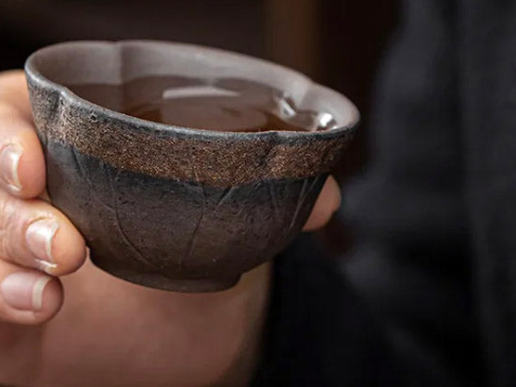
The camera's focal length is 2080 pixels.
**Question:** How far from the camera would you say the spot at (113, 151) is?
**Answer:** 50.2 centimetres.

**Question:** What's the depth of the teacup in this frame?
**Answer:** 49.8 centimetres.

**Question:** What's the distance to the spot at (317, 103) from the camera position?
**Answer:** 53.2 centimetres.

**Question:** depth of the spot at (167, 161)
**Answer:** 49.7 centimetres.

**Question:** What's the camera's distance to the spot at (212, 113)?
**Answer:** 53.1 centimetres.

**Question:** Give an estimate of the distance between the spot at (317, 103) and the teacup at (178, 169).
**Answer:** 5.3 centimetres.

